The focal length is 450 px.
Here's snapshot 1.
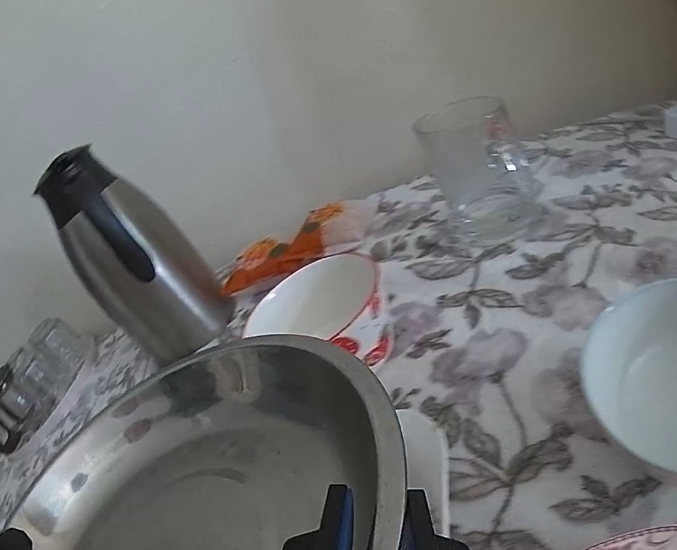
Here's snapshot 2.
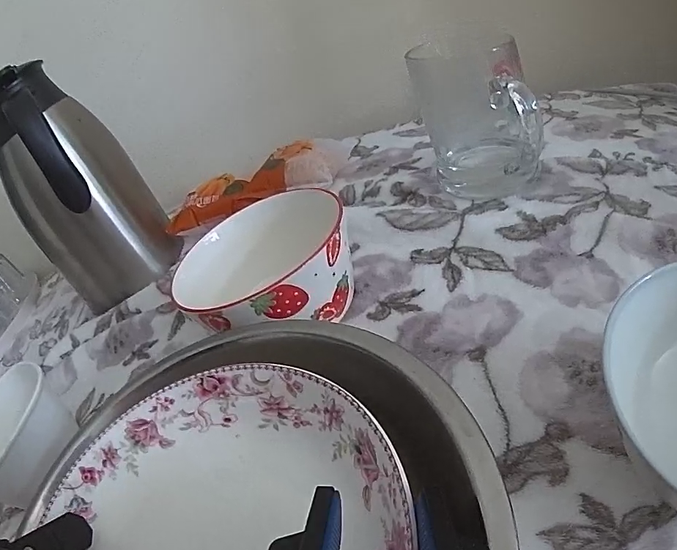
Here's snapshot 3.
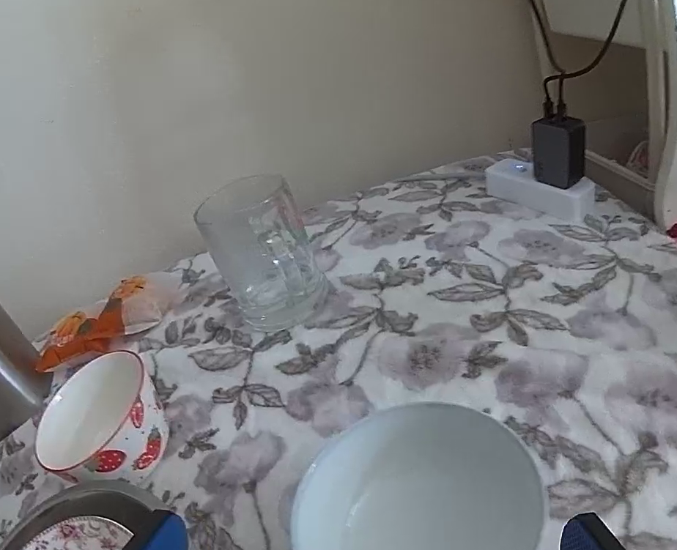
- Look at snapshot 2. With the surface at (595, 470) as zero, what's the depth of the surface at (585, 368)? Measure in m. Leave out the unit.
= 0.038
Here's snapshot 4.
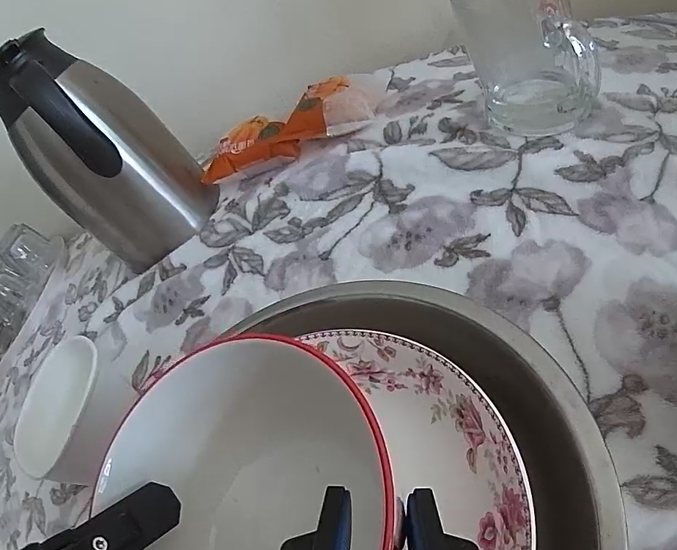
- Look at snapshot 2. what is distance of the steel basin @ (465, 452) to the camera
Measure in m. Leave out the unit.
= 0.116
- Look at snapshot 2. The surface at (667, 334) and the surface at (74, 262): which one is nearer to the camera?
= surface at (667, 334)
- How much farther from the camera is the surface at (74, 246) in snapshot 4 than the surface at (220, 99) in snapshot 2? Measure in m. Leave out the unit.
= 0.112
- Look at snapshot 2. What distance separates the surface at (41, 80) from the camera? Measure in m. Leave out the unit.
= 0.335
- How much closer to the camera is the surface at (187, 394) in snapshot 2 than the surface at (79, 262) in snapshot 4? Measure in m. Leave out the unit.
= 0.385
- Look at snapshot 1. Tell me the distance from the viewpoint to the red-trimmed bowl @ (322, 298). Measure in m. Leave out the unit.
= 0.373
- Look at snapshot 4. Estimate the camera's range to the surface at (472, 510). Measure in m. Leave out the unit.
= 0.135
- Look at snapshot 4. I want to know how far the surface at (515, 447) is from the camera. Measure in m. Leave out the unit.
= 0.122
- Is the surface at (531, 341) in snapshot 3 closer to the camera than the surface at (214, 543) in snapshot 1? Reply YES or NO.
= NO
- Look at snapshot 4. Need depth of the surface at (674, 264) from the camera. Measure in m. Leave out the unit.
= 0.189
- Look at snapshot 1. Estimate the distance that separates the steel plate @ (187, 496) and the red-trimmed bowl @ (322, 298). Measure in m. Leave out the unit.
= 0.212
